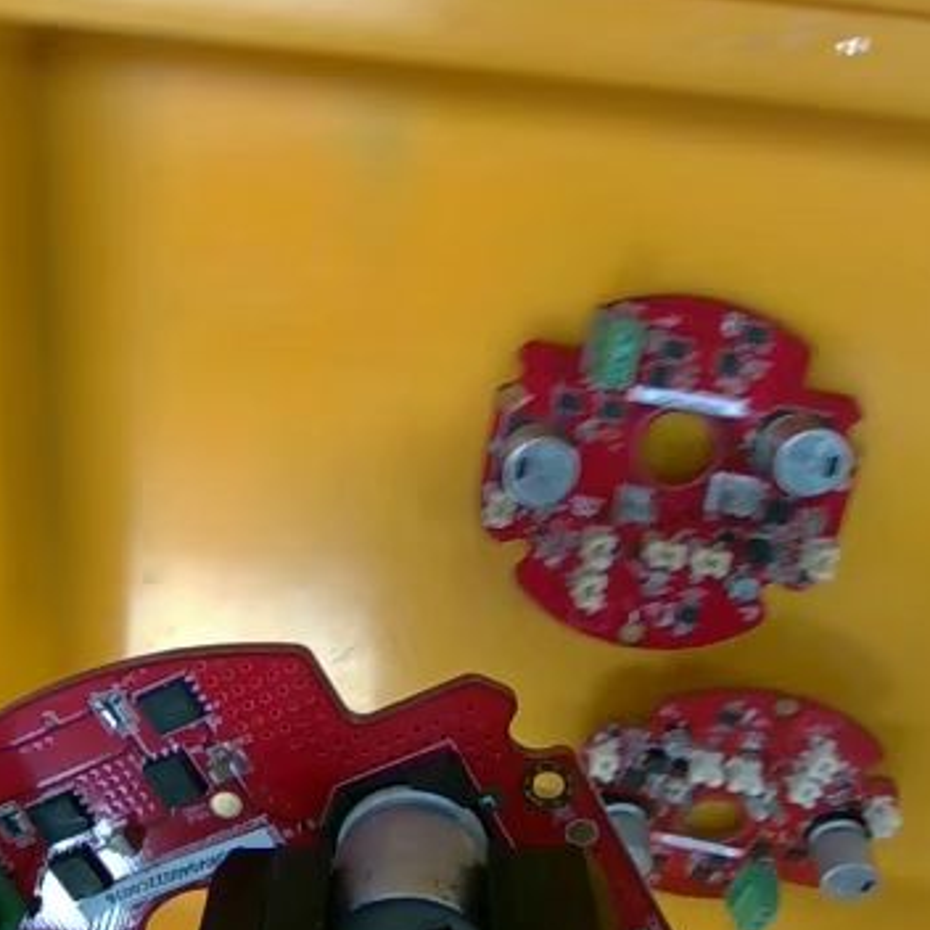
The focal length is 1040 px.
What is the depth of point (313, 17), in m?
0.17
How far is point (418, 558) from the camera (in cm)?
27.9
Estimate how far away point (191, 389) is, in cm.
26.4
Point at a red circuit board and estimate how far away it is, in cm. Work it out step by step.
Position in the image: (622, 553)
Opposite edges: (489, 436), (844, 507)
Apparent size = √((844 - 489)² + (507 - 436)²) = 362 px
True size ≈ 9.0 cm
Depth = focal length · true size / apparent size = 1040 · 9.0 / 362 = 25.9 cm
